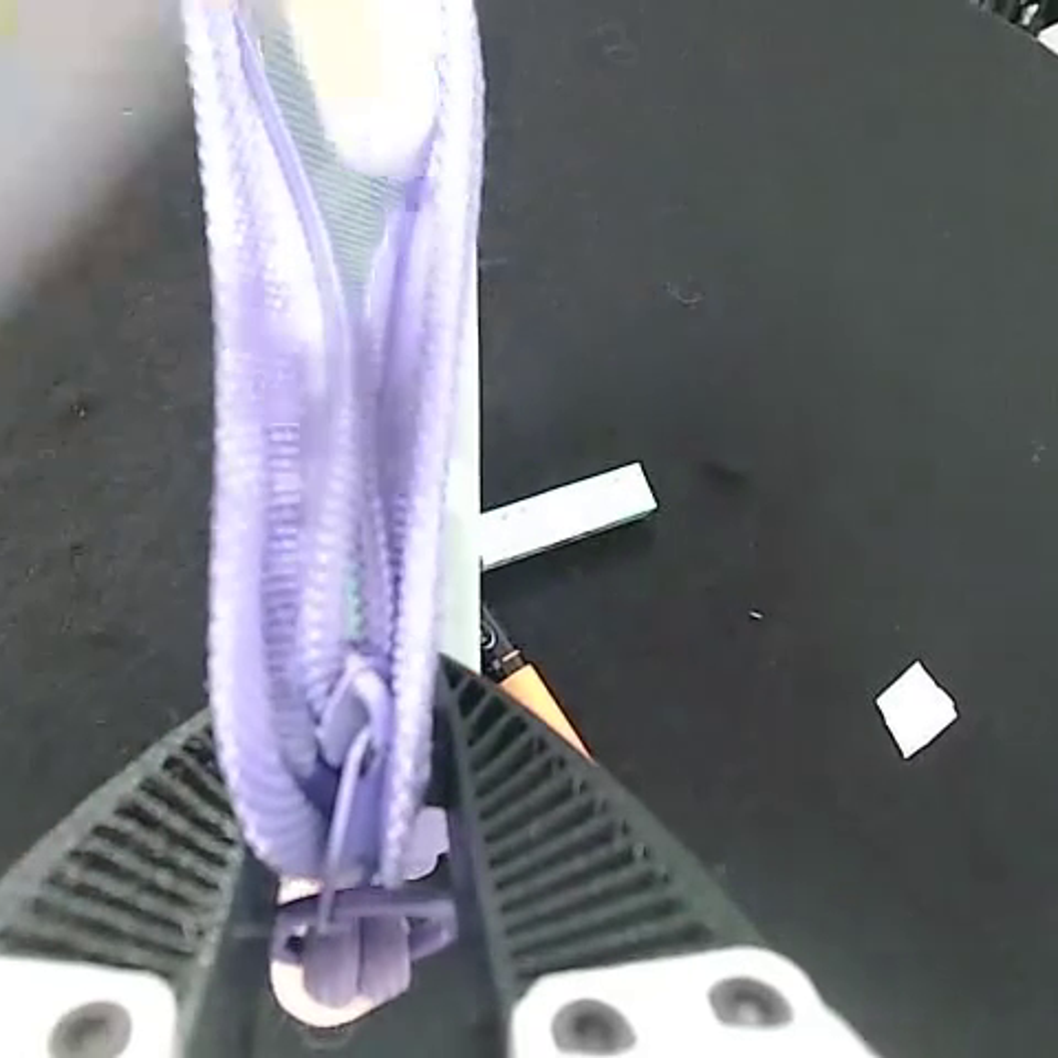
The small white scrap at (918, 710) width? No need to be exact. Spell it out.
one inch
